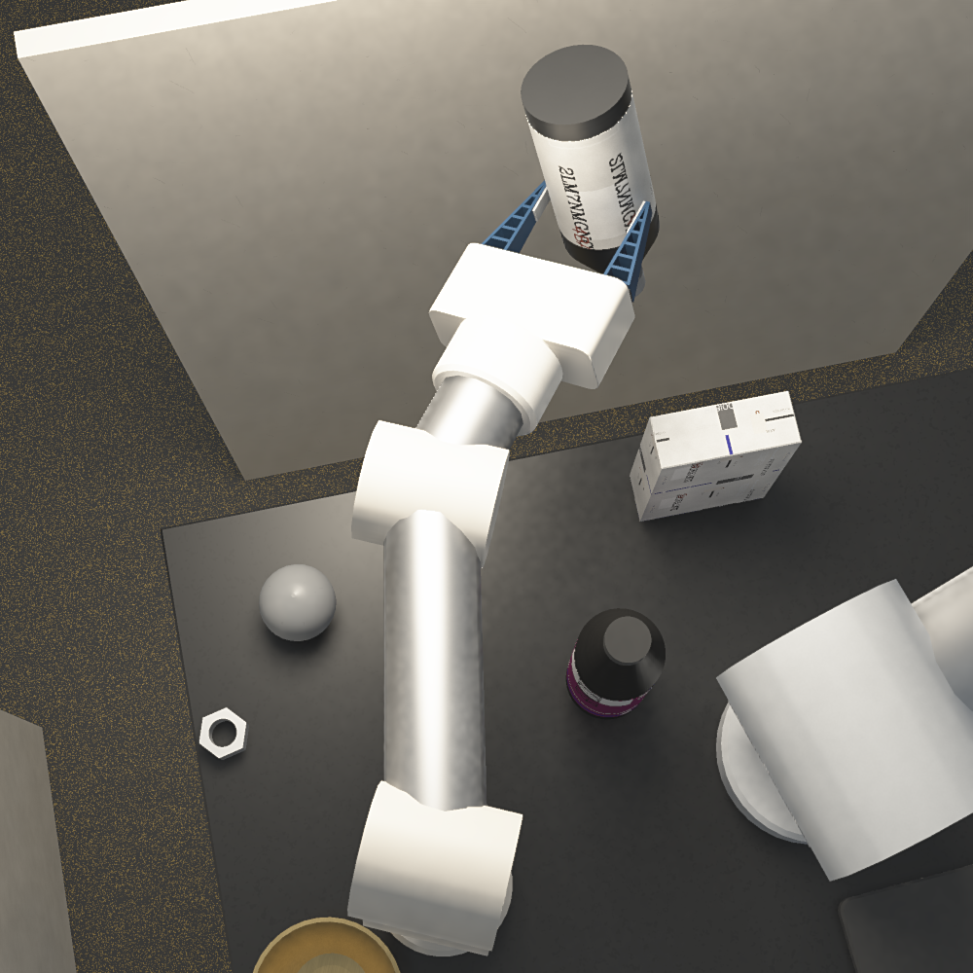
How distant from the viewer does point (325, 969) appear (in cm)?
120.0

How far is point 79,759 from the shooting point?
84.33 inches

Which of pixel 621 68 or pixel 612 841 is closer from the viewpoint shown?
pixel 621 68

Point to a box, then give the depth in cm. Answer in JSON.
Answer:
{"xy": [713, 455], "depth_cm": 113.5}

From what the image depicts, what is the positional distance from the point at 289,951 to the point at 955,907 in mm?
478

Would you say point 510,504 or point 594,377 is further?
point 510,504

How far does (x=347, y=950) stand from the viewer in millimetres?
1199

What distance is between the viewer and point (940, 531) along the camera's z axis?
1.286 metres

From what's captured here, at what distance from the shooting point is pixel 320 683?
4.116ft

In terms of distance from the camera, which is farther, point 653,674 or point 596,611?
point 596,611

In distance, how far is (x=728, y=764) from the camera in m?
1.208

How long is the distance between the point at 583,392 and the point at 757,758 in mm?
1008

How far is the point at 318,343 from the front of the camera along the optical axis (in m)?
1.786

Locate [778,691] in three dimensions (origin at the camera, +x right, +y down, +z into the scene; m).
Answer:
(0.139, 0.097, 0.799)

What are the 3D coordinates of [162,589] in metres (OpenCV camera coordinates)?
(-0.425, 0.134, 2.197)

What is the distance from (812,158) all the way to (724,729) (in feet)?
2.025

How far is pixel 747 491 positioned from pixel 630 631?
22.7cm

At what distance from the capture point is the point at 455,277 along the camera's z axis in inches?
42.66
